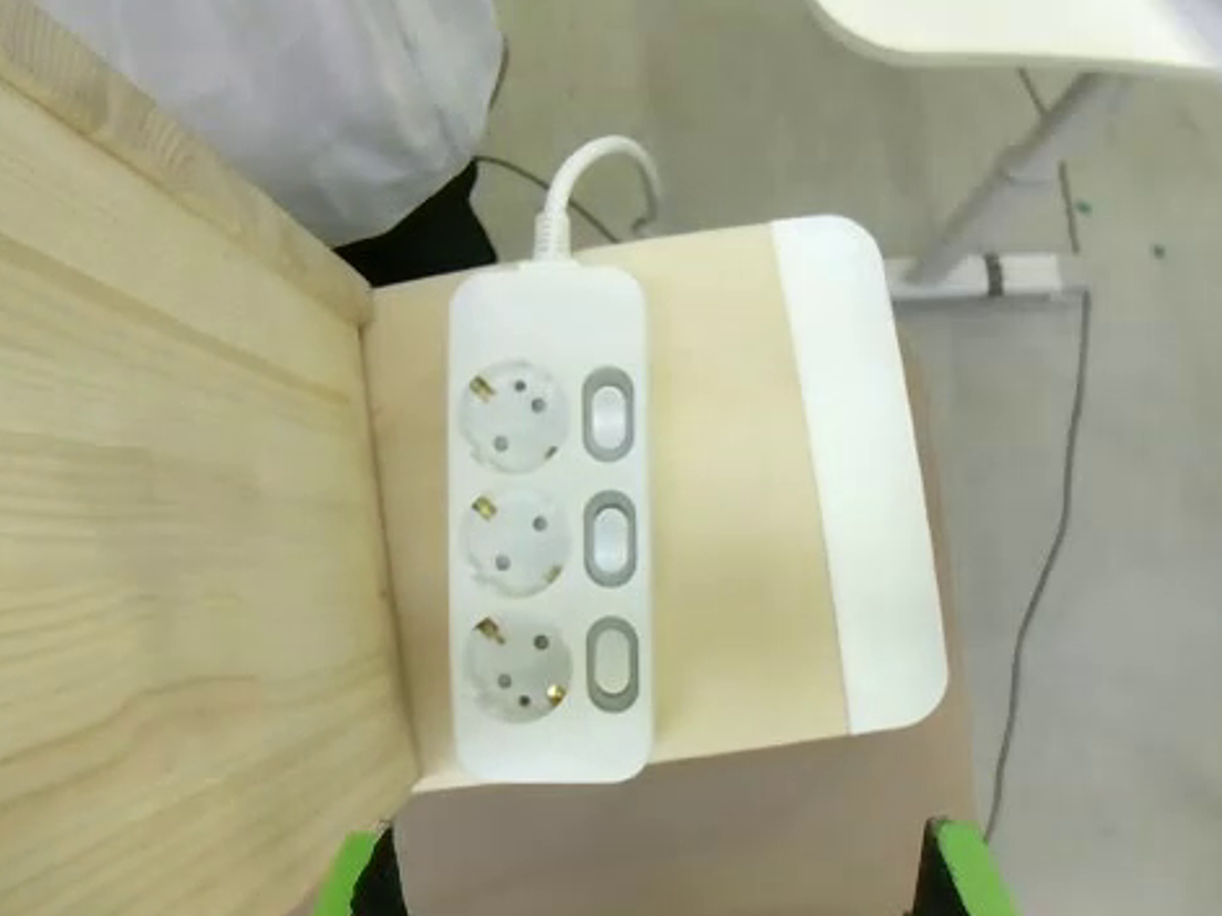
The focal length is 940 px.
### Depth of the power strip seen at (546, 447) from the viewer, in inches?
About 12.3in

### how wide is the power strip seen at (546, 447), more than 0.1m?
No

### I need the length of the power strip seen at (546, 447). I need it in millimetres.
About 178mm

